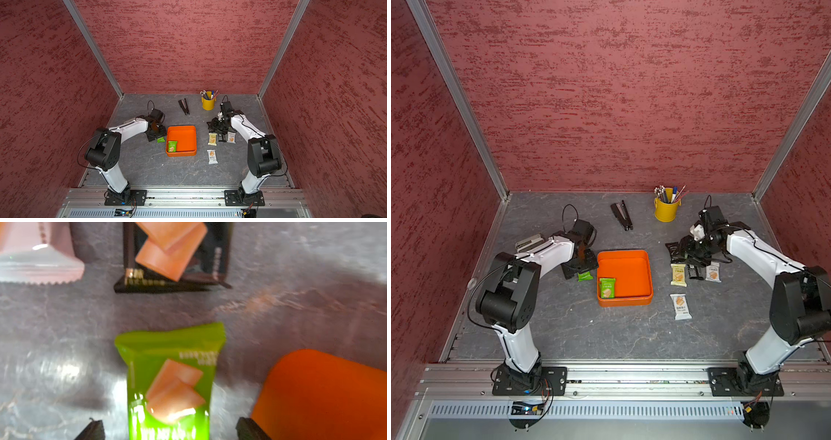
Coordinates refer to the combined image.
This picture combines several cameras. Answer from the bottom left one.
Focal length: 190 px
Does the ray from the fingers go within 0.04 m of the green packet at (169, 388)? yep
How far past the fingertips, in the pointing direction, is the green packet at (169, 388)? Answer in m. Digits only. 0.008
